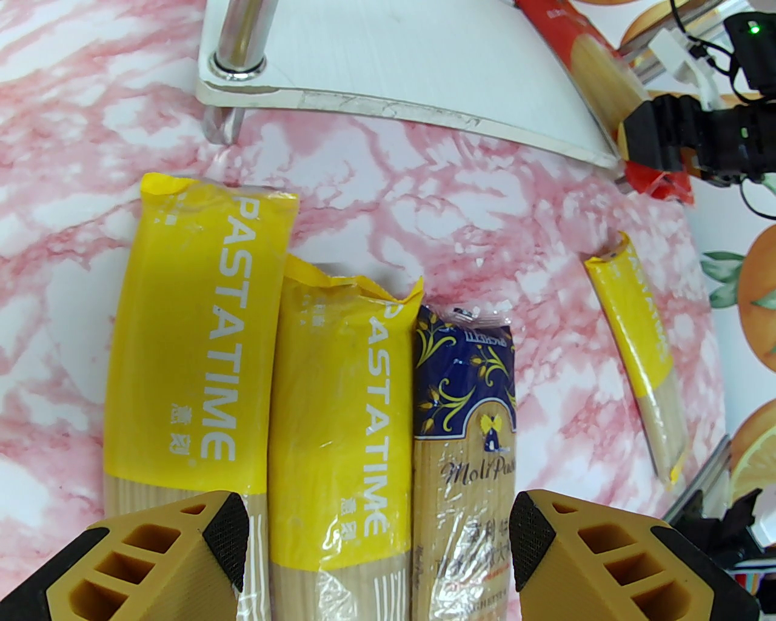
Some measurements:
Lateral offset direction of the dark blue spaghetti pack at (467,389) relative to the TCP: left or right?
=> For the dark blue spaghetti pack at (467,389), it's right.
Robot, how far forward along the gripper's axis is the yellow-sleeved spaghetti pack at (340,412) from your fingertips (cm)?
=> I'd say 8.7 centimeters.
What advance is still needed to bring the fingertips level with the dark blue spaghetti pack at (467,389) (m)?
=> About 0.113 meters along the axis.
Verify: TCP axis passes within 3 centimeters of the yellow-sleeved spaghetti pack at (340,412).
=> No
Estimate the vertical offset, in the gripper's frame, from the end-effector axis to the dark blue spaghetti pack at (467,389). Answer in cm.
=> For the arm to point straight at the dark blue spaghetti pack at (467,389), its up/down shift in the gripper's own frame is 5.5 centimeters down.
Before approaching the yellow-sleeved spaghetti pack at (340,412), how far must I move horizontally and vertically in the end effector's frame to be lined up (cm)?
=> To center the yellow-sleeved spaghetti pack at (340,412) on the tool axis, the gripper moves 0.8 centimeters to the left and 4.6 centimeters down.
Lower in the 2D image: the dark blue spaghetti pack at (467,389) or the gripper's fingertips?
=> In the 2D image, the gripper's fingertips appear lower than the dark blue spaghetti pack at (467,389).
